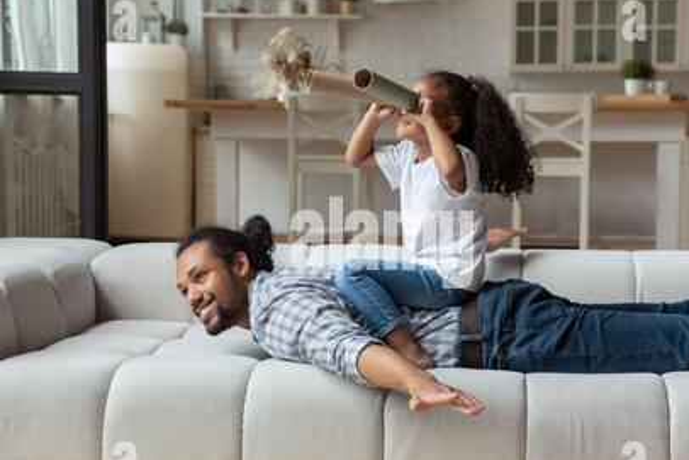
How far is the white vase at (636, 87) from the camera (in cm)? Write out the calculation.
Edge pixels: (623, 86), (649, 86)
True span ~ 14.1 cm
Apparent span = 649 - 623 = 26 px
Focal length ~ 1140 px
Distance = focal length * true span / apparent span = 1140 * 14.1 / 26 = 618.2 cm
